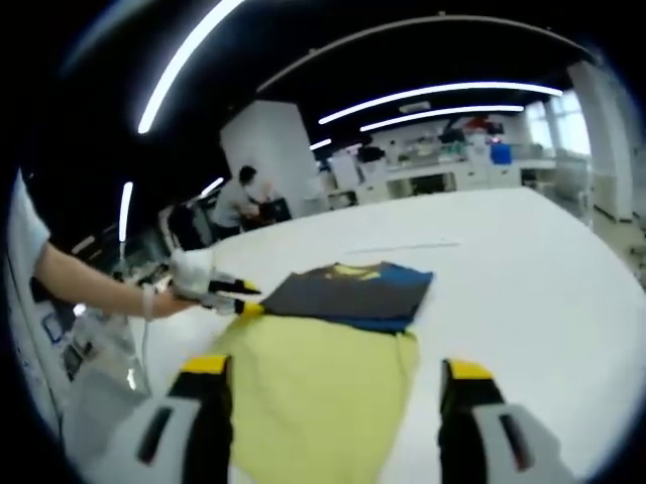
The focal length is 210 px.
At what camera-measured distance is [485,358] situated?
6.56 inches

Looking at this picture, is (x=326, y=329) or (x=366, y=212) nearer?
(x=326, y=329)

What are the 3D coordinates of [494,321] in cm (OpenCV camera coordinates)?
(20.5, 7.9, 20.3)

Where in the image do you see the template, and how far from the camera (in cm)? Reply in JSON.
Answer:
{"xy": [313, 393], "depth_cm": 20.5}

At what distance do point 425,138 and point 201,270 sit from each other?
20.612 feet

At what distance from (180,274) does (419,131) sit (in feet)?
20.92

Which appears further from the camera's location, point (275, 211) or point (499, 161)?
point (275, 211)

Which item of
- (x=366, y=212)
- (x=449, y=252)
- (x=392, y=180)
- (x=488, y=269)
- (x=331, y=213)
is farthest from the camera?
(x=392, y=180)

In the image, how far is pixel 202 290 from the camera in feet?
0.99

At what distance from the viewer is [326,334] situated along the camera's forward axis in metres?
0.30

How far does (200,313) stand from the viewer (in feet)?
1.64

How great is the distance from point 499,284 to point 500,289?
1.4cm

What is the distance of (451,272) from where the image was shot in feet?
1.09

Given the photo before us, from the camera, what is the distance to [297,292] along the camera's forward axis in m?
0.44

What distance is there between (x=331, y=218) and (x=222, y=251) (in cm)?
76.7

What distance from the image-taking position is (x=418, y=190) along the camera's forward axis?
3.09 m

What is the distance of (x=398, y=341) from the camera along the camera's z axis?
239 millimetres

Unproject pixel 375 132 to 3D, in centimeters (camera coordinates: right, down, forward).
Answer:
(125.3, -363.3, 521.7)

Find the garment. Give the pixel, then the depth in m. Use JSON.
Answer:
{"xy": [348, 292], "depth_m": 0.379}
